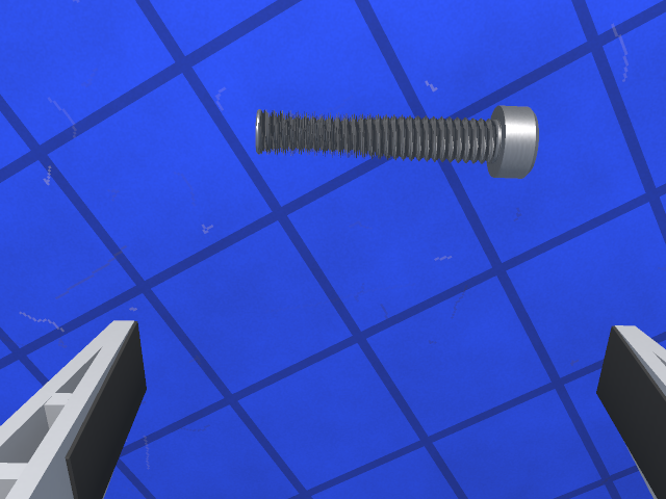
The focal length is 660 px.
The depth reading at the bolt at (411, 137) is 166 millimetres.
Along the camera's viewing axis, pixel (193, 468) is 228 millimetres out.
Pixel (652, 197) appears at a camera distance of 188 millimetres.
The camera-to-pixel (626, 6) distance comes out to 167 millimetres.
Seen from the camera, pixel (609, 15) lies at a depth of 168 millimetres.
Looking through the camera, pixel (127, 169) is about 184 millimetres away.
